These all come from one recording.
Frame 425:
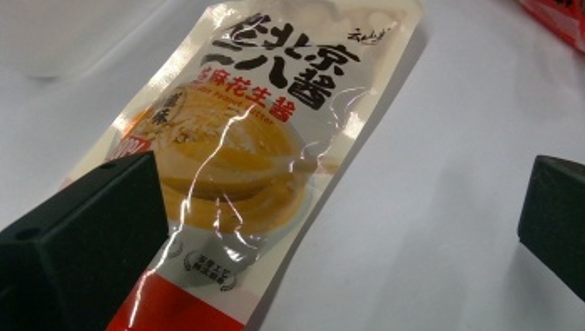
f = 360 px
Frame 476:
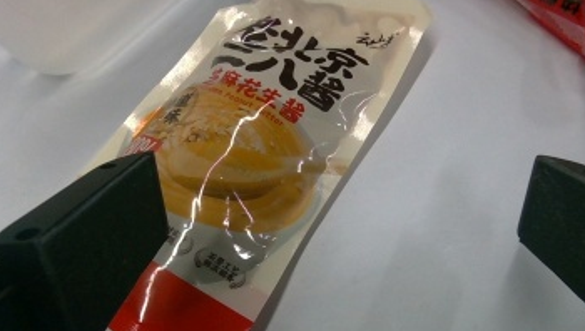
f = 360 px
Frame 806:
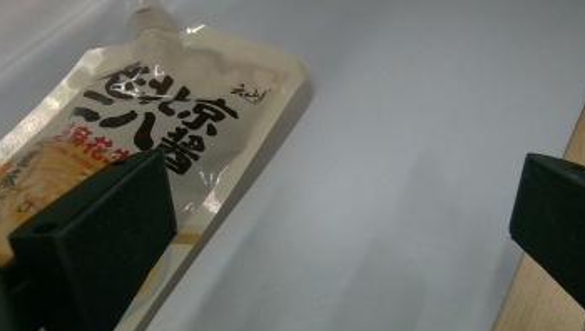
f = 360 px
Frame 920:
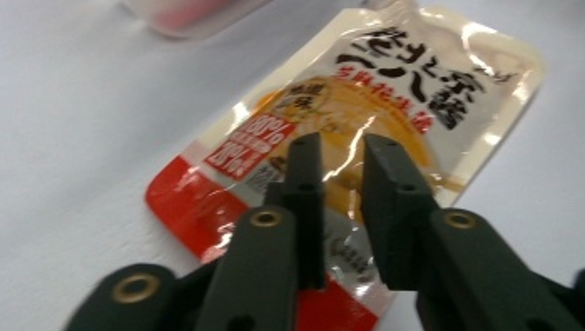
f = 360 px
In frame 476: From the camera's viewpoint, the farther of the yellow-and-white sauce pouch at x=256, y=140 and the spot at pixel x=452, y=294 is the yellow-and-white sauce pouch at x=256, y=140.
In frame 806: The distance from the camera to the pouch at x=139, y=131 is 13.7 centimeters.
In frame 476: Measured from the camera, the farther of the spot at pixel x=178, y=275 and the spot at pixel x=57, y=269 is the spot at pixel x=178, y=275.
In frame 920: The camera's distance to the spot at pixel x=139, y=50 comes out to 18.0 centimeters.
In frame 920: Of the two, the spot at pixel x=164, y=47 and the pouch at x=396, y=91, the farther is the spot at pixel x=164, y=47.
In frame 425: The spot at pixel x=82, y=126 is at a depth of 16.7 centimeters.
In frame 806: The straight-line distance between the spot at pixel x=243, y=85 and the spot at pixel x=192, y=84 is 2.1 centimeters.
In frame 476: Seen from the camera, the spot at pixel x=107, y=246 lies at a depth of 7.2 centimeters.
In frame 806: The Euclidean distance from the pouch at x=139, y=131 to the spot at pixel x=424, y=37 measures 13.3 centimeters.
